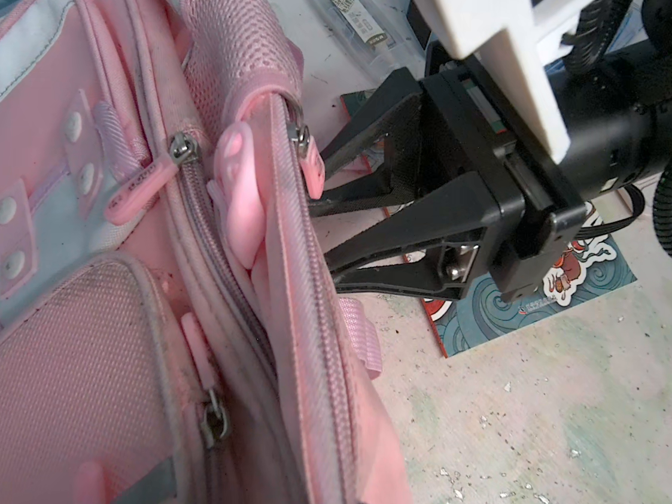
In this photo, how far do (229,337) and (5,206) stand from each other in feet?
0.522

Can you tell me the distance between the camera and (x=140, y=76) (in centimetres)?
18.0

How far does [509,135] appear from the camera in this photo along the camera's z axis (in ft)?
0.532

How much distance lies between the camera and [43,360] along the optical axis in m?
0.155

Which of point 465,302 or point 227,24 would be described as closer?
point 227,24

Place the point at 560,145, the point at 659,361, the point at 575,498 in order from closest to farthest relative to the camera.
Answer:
the point at 560,145, the point at 575,498, the point at 659,361

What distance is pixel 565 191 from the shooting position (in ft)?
0.493

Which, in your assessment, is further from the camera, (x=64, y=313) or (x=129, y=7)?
(x=129, y=7)

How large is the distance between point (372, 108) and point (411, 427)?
0.205m

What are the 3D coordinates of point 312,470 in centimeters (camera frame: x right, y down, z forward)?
(-0.5, 4.0, 7.5)

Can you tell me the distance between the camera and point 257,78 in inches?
5.52

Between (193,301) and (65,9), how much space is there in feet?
0.564

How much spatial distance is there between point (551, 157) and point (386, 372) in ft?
0.609

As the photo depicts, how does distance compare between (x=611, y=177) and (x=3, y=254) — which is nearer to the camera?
(x=611, y=177)

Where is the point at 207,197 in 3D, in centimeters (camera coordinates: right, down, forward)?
(-4.6, -1.8, 14.7)

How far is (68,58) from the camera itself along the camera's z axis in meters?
0.207

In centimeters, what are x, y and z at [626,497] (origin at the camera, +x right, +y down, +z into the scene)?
(21.0, 16.5, 27.3)

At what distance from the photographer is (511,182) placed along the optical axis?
0.500 ft

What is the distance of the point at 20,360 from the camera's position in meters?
0.159

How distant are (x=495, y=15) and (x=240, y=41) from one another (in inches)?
3.54

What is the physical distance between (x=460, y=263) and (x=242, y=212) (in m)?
0.099

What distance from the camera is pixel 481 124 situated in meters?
0.166

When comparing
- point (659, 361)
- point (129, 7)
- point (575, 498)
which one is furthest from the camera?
point (659, 361)
